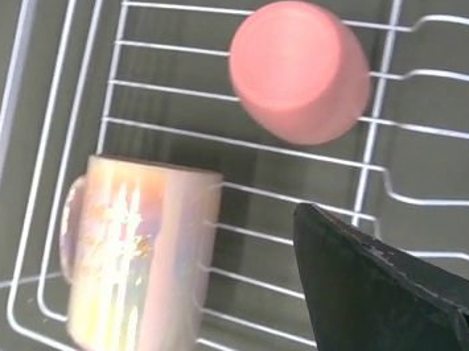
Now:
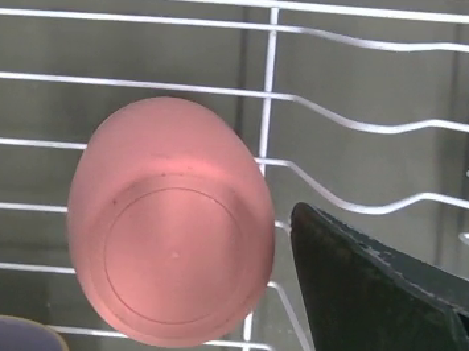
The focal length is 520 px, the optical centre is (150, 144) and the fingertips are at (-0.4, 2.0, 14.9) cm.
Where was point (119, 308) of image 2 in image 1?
[248, 81]
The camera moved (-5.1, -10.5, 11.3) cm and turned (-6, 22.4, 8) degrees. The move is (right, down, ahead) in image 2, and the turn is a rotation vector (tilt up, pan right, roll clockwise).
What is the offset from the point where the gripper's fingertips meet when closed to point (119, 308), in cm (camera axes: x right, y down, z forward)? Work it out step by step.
Match in image 1: (248, 81)
Lens distortion: small
Corrected for the turn = (248, 81) rotated by (6, -22.4, -8) degrees = (28, 25)
Shift in y = 25 − 308 = -283 px
Pixels from centre = 25 − 144 = -119 px
Depth = (focal length × move down − pixels from centre × move ahead) / shift = (520 × (-10.5) − (-119) × 11.3) / (-283) = (-5460 − (-1344.7)) / (-283) = -4115.3 / (-283) = 14.5 cm
Right of the camera = (x − centre x) × depth / focal length = (119 − 150) × 14.5 / 520 = -0.9 cm
Down from the camera = (y − centre y) × depth / focal length = (308 − 144) × 14.5 / 520 = 4.6 cm
From the fingertips = (right, down, depth) − fingertips = (-0.9, 4.6, 14.5) − (-0.4, 2.0, 14.9) = (-0.5, 2.6, -0.4) cm
Would closing now pinch that exact spot? maybe
